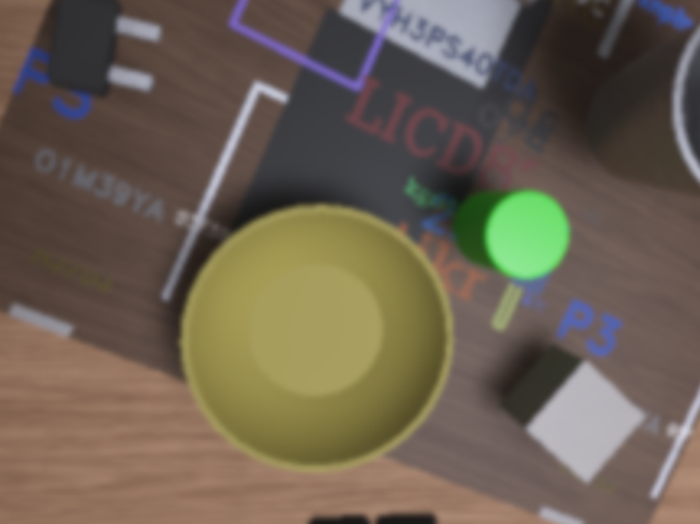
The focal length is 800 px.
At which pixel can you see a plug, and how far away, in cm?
(92, 43), 36.8 cm

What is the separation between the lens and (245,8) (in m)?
0.39

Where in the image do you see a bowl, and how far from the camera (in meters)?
(317,340), 0.404 meters

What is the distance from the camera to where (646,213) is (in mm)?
423

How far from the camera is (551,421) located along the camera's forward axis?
0.38 m

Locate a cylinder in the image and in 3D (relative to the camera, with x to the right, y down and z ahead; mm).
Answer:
[512,232], at (75, -13, 352)

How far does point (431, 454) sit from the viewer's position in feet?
1.38

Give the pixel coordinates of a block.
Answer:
[571, 411]
